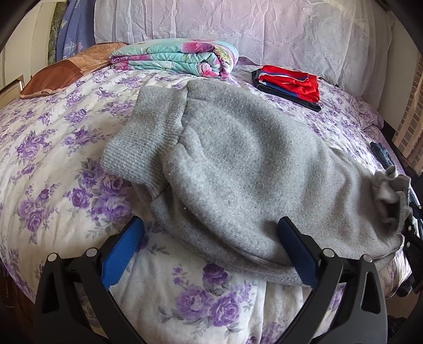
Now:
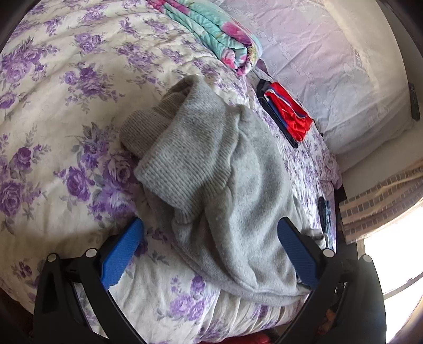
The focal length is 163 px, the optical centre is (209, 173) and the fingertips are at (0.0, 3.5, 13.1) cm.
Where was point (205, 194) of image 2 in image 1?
[161, 159]
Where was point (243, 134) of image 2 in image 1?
[194, 100]
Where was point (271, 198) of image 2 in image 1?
[278, 148]
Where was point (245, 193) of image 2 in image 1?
[235, 152]
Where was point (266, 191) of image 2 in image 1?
[267, 143]
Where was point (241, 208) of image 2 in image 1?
[241, 171]
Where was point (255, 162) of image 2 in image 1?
[220, 115]
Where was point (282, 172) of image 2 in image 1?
[275, 116]
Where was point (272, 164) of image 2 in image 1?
[256, 113]
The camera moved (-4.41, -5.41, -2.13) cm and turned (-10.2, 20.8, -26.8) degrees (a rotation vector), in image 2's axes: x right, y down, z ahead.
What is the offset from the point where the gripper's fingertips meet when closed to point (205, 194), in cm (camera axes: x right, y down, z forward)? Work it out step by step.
Match in image 1: (161, 159)
Lens distortion: small
Without the rotation = (161, 159) rotated by (10.2, -20.8, 26.8) degrees = (106, 83)
Parallax in y = 83 - 194 = -111 px
Pixels from centre = 83 - 173 = -90 px
Depth = (focal length · move down - pixels from centre · move ahead) / parallax = (163 · (-5.41) - (-90) · (-2.13)) / (-111) = (-881.83 - 191.7) / (-111) = -1073.53 / (-111) = 9.7 cm
Right of the camera = (x - centre x) · depth / focal length = (205 - 209) · 9.7 / 163 = -0.2 cm
Down from the camera = (y - centre y) · depth / focal length = (194 - 173) · 9.7 / 163 = 1.2 cm
From the fingertips = (right, down, depth) - fingertips = (-0.2, 1.2, 9.7) - (0.0, 3.5, 13.1) = (-0.2, -2.3, -3.4) cm
Between the fingers? no
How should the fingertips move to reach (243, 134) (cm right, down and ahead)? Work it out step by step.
Match in image 1: (194, 100)
Lens distortion: small
Without the rotation = (194, 100) rotated by (10.2, -20.8, 26.8) degrees = (177, 42)
Parallax in y = 42 - 134 = -92 px
Pixels from centre = 42 - 173 = -131 px
Depth = (focal length · move down - pixels from centre · move ahead) / parallax = (163 · (-5.41) - (-131) · (-2.13)) / (-92) = (-881.83 - 279.03) / (-92) = -1160.86 / (-92) = 12.6 cm
Right of the camera = (x - centre x) · depth / focal length = (243 - 209) · 12.6 / 163 = 2.6 cm
Down from the camera = (y - centre y) · depth / focal length = (134 - 173) · 12.6 / 163 = -3.0 cm
From the fingertips = (right, down, depth) - fingertips = (2.6, -3.0, 12.6) - (0.0, 3.5, 13.1) = (2.6, -6.5, -0.5) cm
Between the fingers? no
